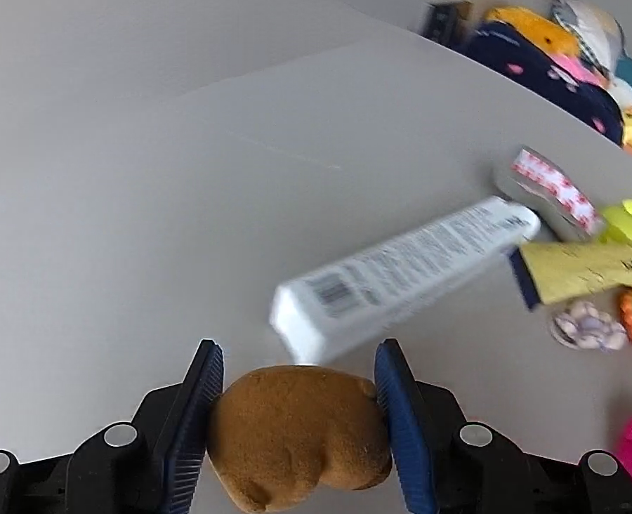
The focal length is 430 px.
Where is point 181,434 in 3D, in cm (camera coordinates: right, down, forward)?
(-2.7, 3.6, 7.9)

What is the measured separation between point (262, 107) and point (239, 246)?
137 mm

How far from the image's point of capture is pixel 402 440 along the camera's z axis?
8.8 cm

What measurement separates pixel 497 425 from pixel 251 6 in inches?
12.27

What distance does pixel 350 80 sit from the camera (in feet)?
1.161

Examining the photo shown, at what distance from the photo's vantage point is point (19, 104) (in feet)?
0.607

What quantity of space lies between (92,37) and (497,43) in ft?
1.864

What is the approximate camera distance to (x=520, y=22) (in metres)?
0.663

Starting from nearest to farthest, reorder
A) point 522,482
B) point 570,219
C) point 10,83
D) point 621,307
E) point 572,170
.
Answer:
point 522,482 → point 10,83 → point 621,307 → point 570,219 → point 572,170

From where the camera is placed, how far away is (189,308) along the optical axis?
17.4 cm

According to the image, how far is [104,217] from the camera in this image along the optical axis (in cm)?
19.9

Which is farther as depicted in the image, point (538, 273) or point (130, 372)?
point (538, 273)

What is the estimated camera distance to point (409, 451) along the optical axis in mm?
82

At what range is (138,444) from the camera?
72 mm

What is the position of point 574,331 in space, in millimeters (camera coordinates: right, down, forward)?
(133, 38, 192)

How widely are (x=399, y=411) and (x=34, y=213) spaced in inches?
7.92

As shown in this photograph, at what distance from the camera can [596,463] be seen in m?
0.064

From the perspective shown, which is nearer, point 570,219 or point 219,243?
point 219,243

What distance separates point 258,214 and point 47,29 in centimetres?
15.6

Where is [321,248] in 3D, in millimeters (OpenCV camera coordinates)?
(3, -4, 212)

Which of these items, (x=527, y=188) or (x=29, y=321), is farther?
(x=527, y=188)

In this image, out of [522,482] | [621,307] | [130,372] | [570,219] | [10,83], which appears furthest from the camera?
[570,219]

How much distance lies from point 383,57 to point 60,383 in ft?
1.335
